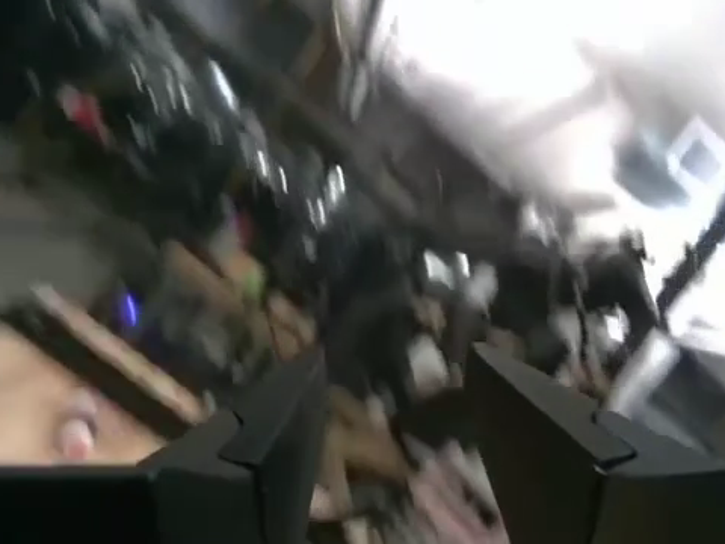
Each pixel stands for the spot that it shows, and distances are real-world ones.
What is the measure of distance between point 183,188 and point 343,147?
149.5 centimetres

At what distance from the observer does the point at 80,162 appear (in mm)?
4392

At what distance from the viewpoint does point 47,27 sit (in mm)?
4338

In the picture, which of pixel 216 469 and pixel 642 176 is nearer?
pixel 216 469

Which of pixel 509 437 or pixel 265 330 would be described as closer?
pixel 509 437

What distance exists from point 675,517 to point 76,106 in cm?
526.7

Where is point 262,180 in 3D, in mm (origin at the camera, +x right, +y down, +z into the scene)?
(-890, -807, 4325)

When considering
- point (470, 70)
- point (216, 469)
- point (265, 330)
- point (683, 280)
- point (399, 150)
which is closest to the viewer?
point (216, 469)

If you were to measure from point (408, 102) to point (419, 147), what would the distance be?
40.0cm

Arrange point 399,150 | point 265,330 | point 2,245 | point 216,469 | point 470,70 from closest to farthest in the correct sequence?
point 216,469 → point 265,330 → point 2,245 → point 470,70 → point 399,150

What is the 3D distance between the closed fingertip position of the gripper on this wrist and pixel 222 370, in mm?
2666

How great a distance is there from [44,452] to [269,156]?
159.72 inches

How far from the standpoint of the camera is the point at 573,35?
9.919ft

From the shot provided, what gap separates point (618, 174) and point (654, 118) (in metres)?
0.447

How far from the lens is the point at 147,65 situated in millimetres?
4372

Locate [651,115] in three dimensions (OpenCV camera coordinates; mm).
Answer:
(1789, -967, 3032)

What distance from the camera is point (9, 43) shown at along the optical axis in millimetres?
4326

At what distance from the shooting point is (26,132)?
436.6 centimetres

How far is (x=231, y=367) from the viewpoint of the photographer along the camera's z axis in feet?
8.580

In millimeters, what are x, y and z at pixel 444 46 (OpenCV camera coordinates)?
(588, -1616, 3508)

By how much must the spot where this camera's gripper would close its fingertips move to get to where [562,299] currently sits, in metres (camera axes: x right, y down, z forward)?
(0.158, 0.003, 0.298)

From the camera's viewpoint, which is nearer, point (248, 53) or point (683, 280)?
point (683, 280)

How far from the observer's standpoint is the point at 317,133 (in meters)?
4.316

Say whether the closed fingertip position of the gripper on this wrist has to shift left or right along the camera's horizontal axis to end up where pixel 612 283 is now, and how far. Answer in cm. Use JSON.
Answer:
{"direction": "right", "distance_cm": 20.7}

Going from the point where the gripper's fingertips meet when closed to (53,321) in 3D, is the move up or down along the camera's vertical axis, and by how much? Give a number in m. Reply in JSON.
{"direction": "down", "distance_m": 0.053}

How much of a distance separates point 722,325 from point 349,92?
132.67 inches

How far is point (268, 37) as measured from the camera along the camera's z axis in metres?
4.276
